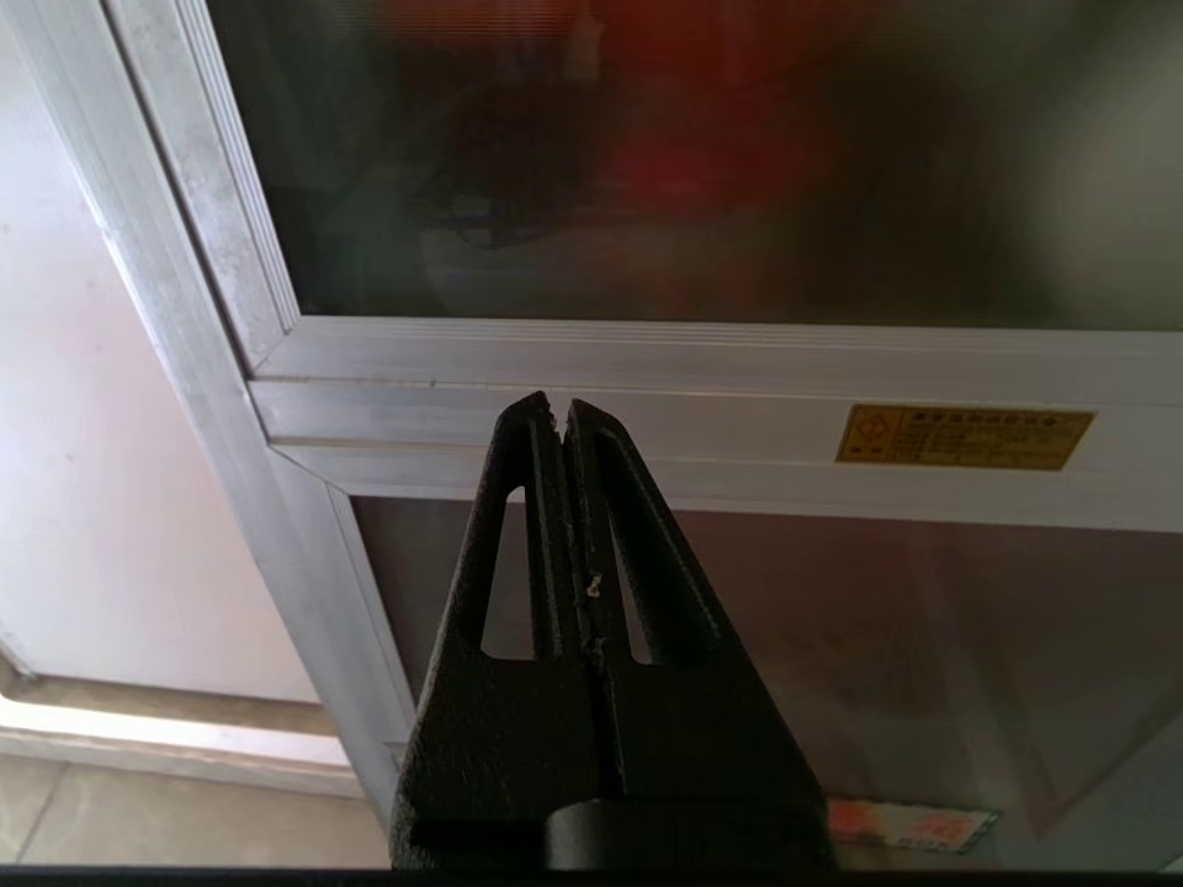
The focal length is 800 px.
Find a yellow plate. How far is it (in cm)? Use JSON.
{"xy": [963, 436], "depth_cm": 31.2}
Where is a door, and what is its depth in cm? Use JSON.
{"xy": [687, 159], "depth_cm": 26.0}
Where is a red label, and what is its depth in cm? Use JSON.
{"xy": [913, 822], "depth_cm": 58.0}
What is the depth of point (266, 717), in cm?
107.8
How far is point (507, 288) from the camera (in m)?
0.303
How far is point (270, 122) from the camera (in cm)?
26.8
